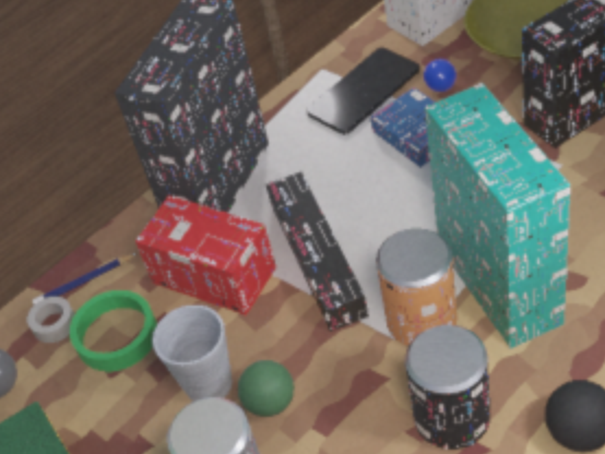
Query: is the box near (405, 125) behind pixel (149, 99) depth-wise
(Y/N)
Result: Y
Query: Which of the two, pixel (337, 241) or pixel (219, 433), is further from the camera?
Result: pixel (337, 241)
Query: Along the viewing direction, how far away is pixel (422, 22)?
Result: 1.408 meters
Query: Which would the camera see as farther away: pixel (479, 271) or pixel (365, 151)?
Result: pixel (365, 151)
Query: Say the depth of pixel (558, 276).
Result: 1.056 meters
